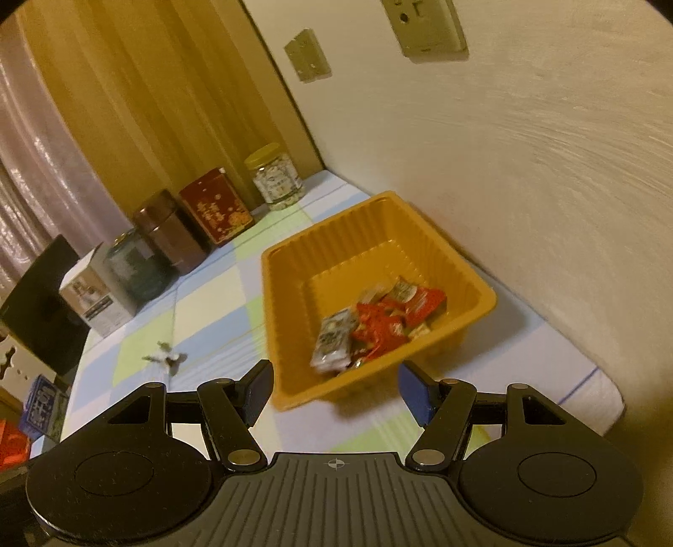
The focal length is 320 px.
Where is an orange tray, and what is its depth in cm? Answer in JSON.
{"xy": [316, 272], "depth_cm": 46.7}
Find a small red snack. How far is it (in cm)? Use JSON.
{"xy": [417, 301], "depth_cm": 32.0}
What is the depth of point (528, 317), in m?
0.278
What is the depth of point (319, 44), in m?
0.361
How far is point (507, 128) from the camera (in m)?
0.188
